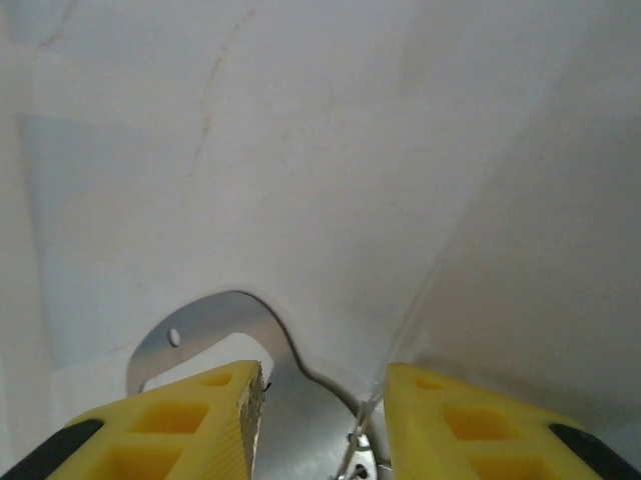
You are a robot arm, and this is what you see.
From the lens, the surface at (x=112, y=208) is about 0.19 m away.
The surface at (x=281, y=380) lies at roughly 0.13 m from the camera.
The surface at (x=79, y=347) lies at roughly 0.23 m from the camera.
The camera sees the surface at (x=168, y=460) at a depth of 0.06 m.
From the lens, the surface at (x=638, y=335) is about 0.07 m away.
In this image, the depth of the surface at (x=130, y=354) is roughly 0.19 m.
